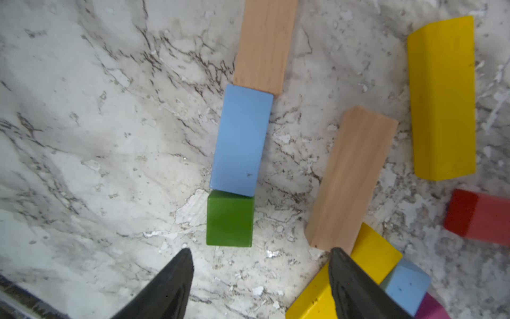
* **the green cube span across:** 2.9cm
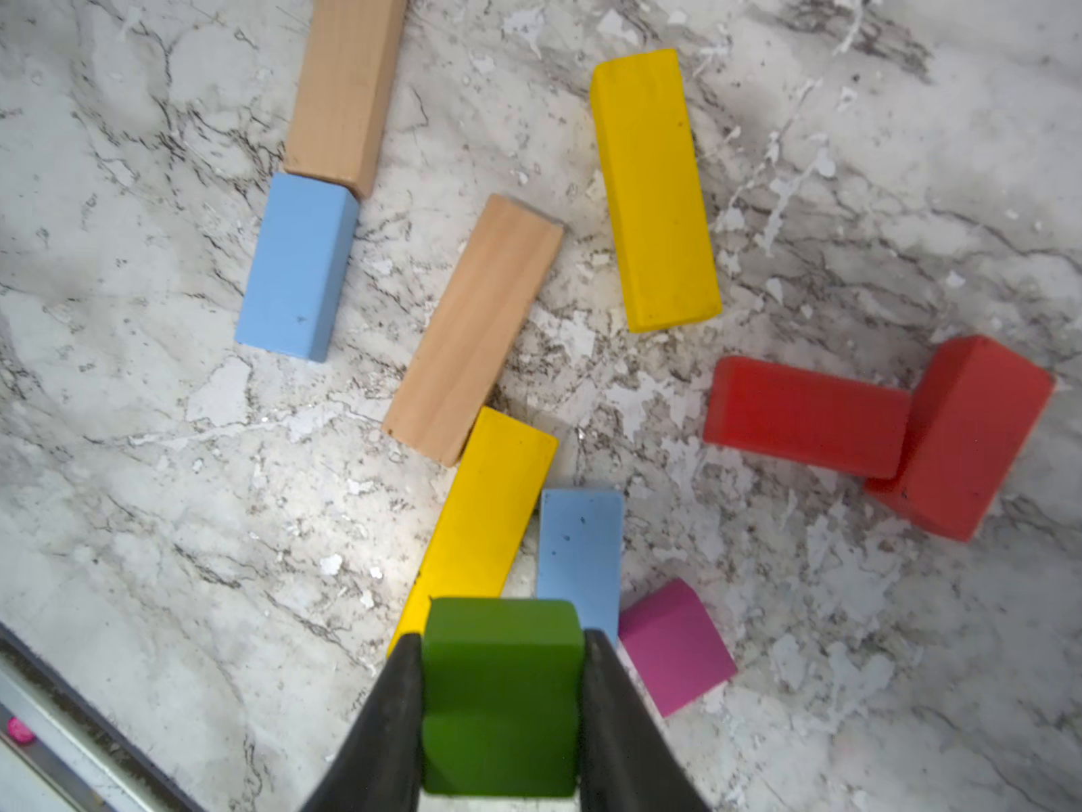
* **the light blue block at (x=308, y=227) span across:** 3.2cm
